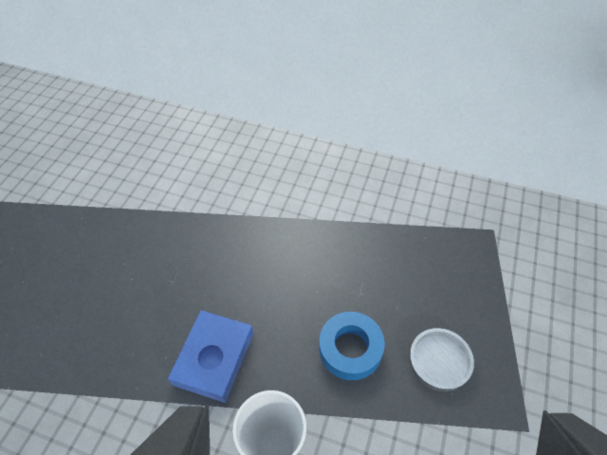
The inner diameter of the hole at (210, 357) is 2 centimeters.
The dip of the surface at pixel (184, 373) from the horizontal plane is 0 deg.
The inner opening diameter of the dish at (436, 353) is 5 centimeters.
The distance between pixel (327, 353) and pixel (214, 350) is 11 centimeters.
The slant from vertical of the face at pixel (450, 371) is 90 deg.
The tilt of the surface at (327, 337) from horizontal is 0 deg.
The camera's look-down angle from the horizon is 55 deg.
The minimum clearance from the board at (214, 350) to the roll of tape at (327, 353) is 6 centimeters.
